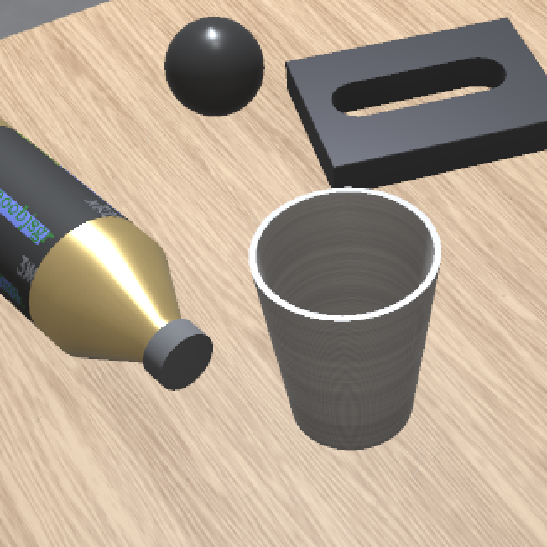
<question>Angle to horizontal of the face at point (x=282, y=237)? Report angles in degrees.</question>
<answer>approximately 83°</answer>
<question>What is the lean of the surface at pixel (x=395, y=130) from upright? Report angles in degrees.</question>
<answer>approximately 90°</answer>
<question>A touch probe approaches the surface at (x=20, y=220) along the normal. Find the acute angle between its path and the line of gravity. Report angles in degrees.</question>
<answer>approximately 26°</answer>
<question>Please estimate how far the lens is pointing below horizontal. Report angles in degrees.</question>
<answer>approximately 44°</answer>
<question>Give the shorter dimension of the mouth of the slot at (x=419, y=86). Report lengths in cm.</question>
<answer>approximately 3.2 cm</answer>
